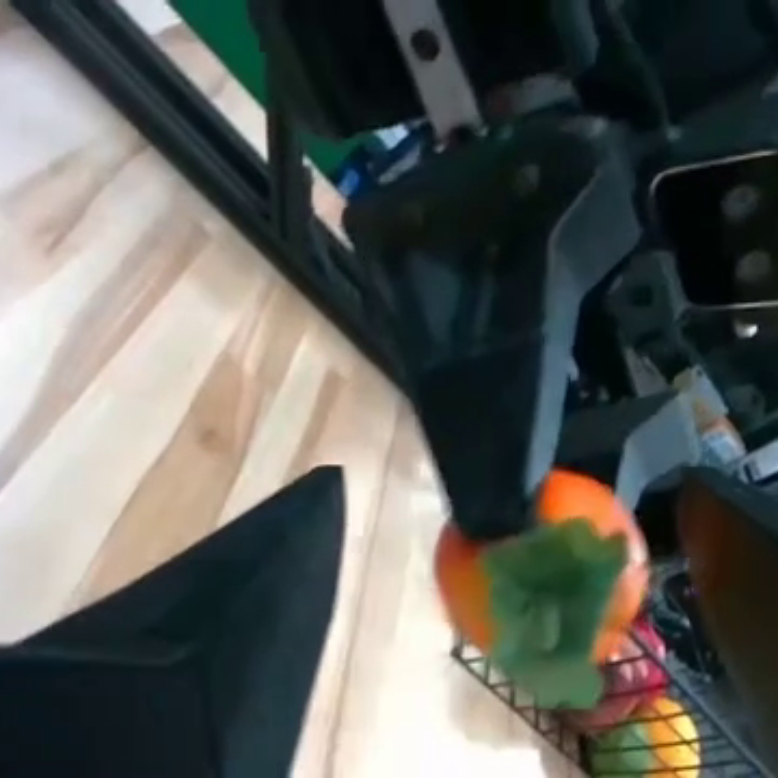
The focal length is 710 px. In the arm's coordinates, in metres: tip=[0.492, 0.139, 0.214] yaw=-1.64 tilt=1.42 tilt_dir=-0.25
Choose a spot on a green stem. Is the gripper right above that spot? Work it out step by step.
Green stem: at (547, 595)
Spot straight below the gripper: (531, 501)
Error right in the picture ≈ 0.007 m
Error up in the picture ≈ -0.013 m
Picture right, in the arm's axes = (cos(yaw), sin(yaw)) = (cos(-1.64), sin(-1.64)) = (-0.069, -0.998)
Picture up, in the arm's axes = (-sin(yaw), cos(yaw)) = (0.998, -0.069)
Move = error right · picture right + error up · picture up = 0.007 · (-0.069, -0.998) + (-0.013) · (0.998, -0.069) = (-0.013, -0.006) m
Target = tip + move = (0.492, 0.139) + (-0.013, -0.006) = (0.479, 0.133) m
Distance to move = √((-0.013)² + (-0.006)²) = 0.014 m
Lined up (within 0.02 m)? 0.014 < 0.02, so yes
